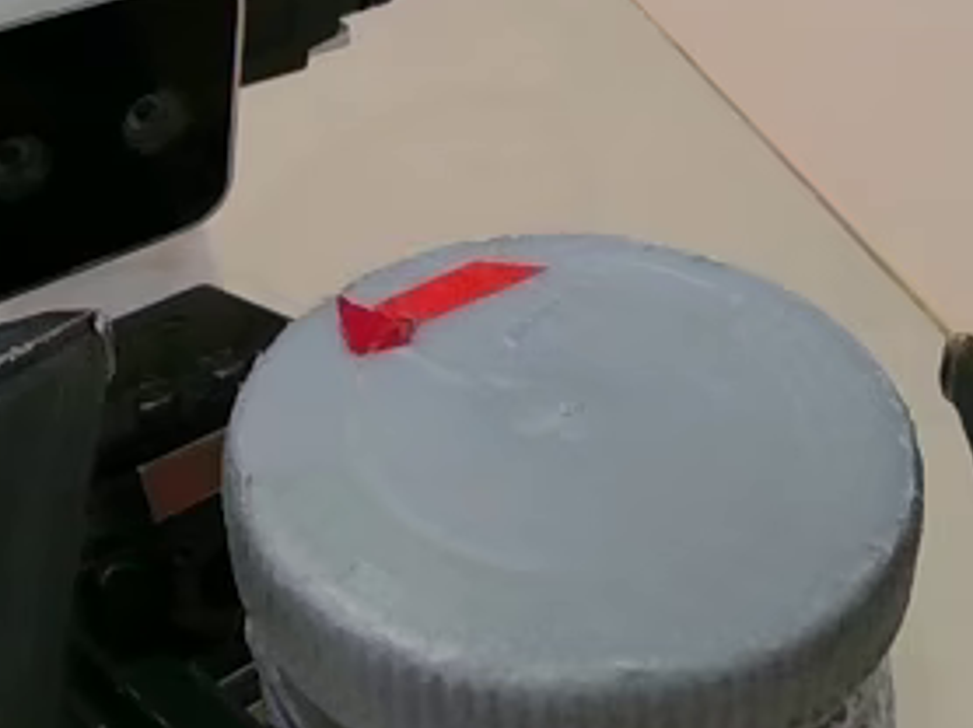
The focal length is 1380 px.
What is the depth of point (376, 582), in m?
0.09
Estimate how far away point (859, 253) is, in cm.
45.4
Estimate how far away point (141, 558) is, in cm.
15.4
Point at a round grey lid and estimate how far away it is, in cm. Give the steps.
Pixel: (582, 533)
Opposite edges: (229, 512), (918, 512)
Span in the image = 918 − 229 = 689 px
Real span ≈ 4.7 cm
Depth = focal length × real span / span in the image = 1380 × 4.7 / 689 = 9.4 cm
